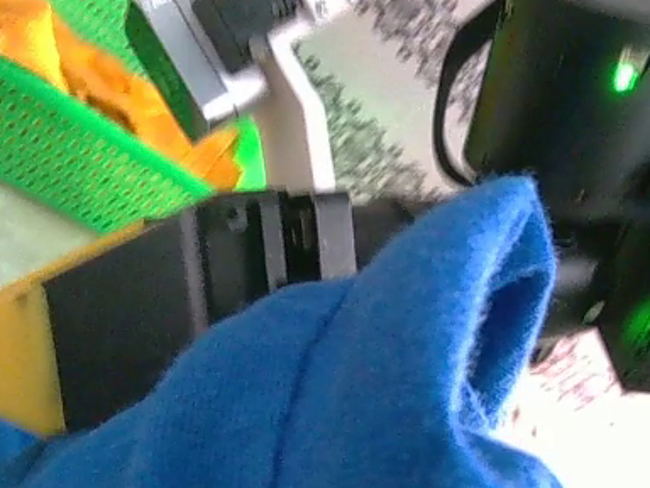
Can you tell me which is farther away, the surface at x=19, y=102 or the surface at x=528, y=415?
surface at x=528, y=415
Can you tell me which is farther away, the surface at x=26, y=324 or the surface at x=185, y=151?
surface at x=185, y=151
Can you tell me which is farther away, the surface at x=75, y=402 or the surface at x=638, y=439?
surface at x=638, y=439
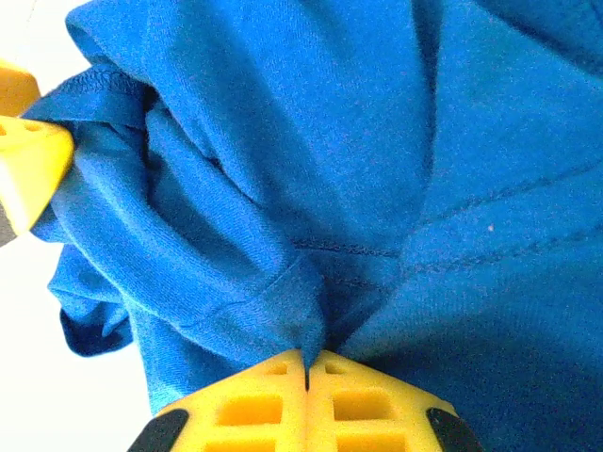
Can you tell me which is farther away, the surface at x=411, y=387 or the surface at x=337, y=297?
surface at x=337, y=297
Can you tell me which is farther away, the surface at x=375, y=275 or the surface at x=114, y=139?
surface at x=114, y=139
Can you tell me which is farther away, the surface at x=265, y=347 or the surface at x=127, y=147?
surface at x=127, y=147
